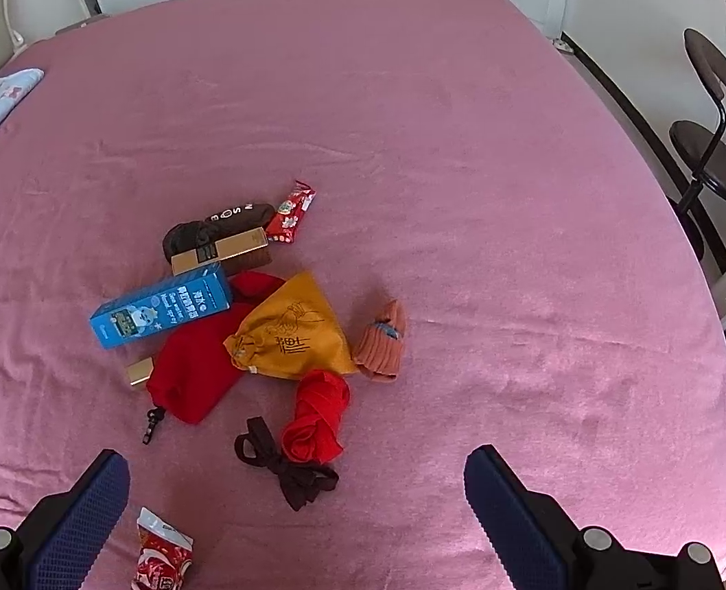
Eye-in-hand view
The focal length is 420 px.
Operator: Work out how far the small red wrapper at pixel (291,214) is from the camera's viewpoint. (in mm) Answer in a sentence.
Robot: Its depth is about 560 millimetres.
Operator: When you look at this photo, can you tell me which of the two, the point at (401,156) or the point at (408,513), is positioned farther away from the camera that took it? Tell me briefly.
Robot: The point at (401,156).
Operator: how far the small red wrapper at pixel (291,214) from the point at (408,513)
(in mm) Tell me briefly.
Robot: Close to 399 millimetres.
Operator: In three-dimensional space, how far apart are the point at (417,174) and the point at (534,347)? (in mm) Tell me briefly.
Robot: Estimated: 312 millimetres.
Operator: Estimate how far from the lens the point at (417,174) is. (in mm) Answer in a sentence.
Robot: Its depth is about 626 millimetres.
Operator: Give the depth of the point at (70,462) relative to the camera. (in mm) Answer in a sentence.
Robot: It's 378 millimetres away.
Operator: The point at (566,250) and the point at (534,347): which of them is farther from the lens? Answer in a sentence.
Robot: The point at (566,250) lies farther out.
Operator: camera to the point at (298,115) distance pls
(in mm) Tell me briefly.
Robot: About 722 millimetres from the camera.
